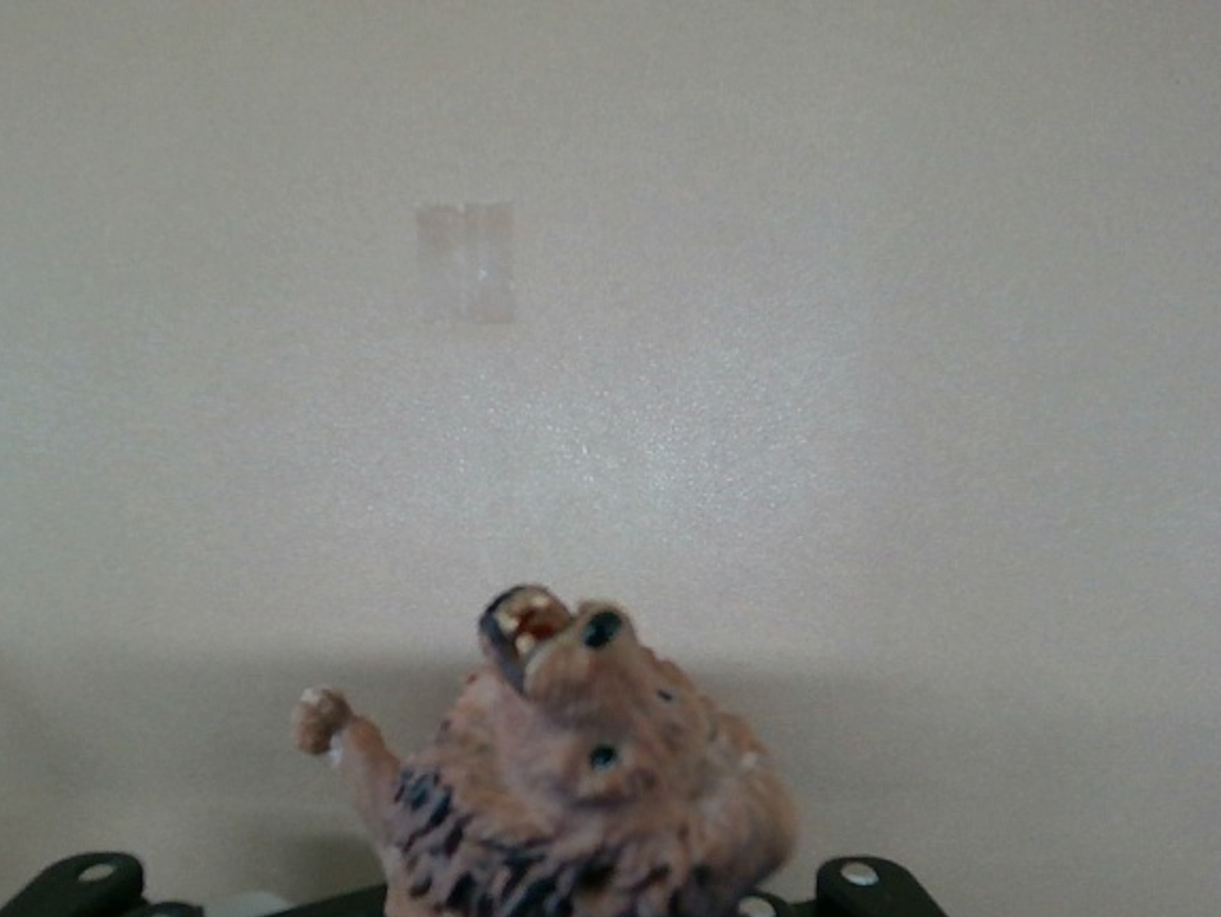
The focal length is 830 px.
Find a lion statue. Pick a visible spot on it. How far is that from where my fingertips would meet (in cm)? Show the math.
Where the fingertips would meet: pixel (508, 831), depth ≈ 16.4 cm
Lion statue: pixel (575, 832), depth ≈ 7.5 cm
Forward = object depth − fingertip depth = 7.5 − 16.4 = -8.9 cm
Right of the fingertips ≈ 1.2 cm
Down from the fingertips ≈ -3.4 cm
Distance = √(forward² + right² + down²) = √((-8.9)² + 1.2² + (-3.4)²) = 9.6 cm
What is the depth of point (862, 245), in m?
0.19
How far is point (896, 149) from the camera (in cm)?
18.9
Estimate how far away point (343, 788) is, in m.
0.19
